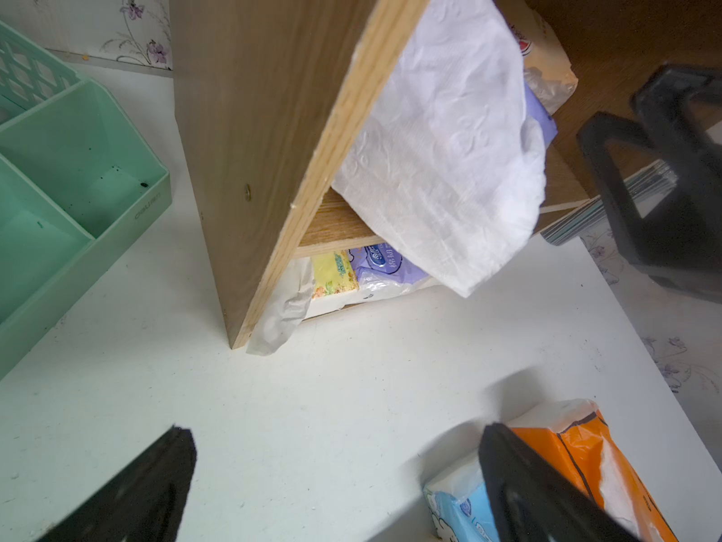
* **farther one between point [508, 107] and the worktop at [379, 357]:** the worktop at [379, 357]
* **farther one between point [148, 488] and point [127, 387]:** point [127, 387]
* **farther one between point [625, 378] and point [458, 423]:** point [625, 378]
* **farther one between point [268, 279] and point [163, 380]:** point [163, 380]
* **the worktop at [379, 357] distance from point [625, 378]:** 45 centimetres
